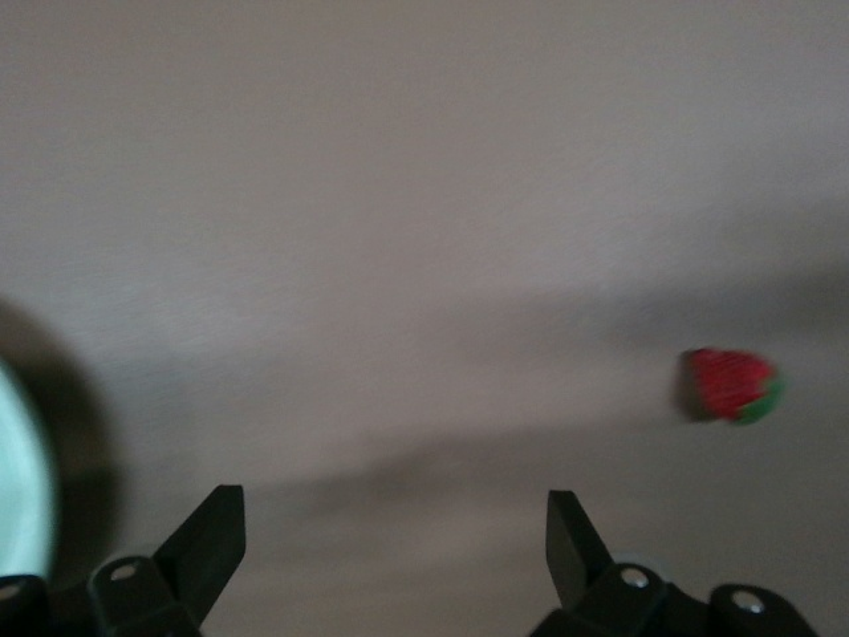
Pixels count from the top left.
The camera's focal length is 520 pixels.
Is the pale mint-green plate at (28, 474) less than 300 millimetres away from the gripper tips or not? Write 1 for yes and 0 for no.
1
How big is the sideways gap from the hand to the red strawberry at (738, 385), and which way (millimetres)?
Right: 141 millimetres
Distance the end effector must still advance to come level with the red strawberry at (738, 385) (millimetres)?
55 millimetres
